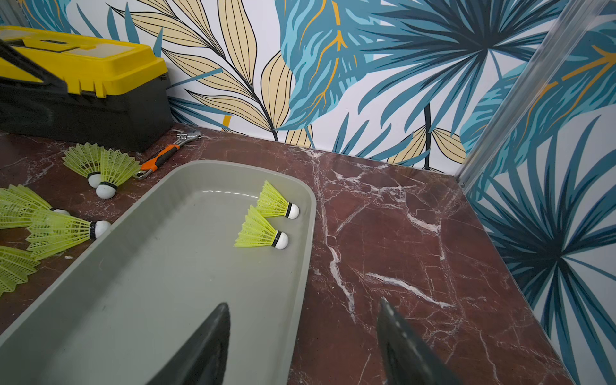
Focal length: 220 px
### Say the depth of the spot at (293,329).
Approx. 220 millimetres

### How far back from the lens is the spot at (337,220)?
Approx. 419 millimetres

### What's the range from the camera to the spot at (211,305)?
Approx. 283 millimetres

